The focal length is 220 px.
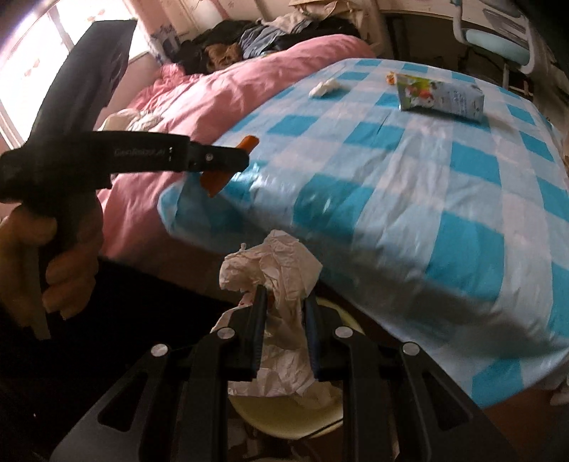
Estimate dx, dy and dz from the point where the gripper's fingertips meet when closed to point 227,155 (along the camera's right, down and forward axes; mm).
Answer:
(-41, -94, 11)

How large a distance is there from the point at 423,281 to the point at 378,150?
0.426ft

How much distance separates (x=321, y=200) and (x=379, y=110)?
174mm

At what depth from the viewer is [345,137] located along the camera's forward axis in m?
0.209

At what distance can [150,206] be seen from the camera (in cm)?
26.7

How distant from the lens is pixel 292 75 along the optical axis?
0.377 m

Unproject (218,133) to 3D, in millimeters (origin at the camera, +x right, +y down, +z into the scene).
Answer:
(-107, -171, 313)

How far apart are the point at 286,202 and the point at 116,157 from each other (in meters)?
0.138

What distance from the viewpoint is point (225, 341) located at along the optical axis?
7.2cm

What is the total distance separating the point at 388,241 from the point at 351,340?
0.082 metres

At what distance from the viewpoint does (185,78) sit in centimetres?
84.7

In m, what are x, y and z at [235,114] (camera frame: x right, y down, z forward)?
(-0.085, -0.215, 0.327)

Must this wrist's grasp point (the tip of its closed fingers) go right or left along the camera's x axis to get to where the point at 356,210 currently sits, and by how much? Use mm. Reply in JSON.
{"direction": "right", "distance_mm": 50}

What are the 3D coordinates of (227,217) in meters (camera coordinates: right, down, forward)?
(-0.084, -0.032, 0.313)

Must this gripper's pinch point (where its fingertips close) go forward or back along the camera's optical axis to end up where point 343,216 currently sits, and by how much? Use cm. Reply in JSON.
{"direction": "forward", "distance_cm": 2.4}

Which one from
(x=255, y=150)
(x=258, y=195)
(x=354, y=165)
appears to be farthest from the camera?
(x=255, y=150)

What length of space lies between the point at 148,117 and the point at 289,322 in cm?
68.9

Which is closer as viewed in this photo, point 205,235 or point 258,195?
point 258,195

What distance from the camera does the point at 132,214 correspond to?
26.4 cm

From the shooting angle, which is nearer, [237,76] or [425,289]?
[425,289]

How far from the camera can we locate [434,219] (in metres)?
0.124

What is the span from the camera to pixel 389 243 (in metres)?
0.131

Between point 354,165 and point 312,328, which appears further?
point 354,165

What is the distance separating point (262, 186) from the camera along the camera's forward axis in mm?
201

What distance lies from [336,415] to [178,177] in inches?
16.20

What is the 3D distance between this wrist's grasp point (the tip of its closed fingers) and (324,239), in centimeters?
5.9

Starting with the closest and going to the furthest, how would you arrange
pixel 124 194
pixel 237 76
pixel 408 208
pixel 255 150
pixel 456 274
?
pixel 456 274
pixel 408 208
pixel 255 150
pixel 124 194
pixel 237 76
